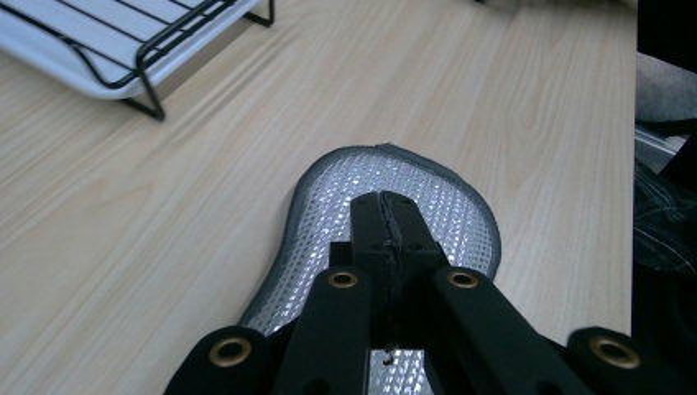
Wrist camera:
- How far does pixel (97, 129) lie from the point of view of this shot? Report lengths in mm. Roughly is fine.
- 187 mm
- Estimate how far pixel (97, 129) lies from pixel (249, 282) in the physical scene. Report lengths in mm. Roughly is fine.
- 119 mm
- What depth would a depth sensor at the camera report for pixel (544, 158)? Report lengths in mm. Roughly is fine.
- 217 mm
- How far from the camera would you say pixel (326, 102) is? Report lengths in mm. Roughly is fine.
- 218 mm
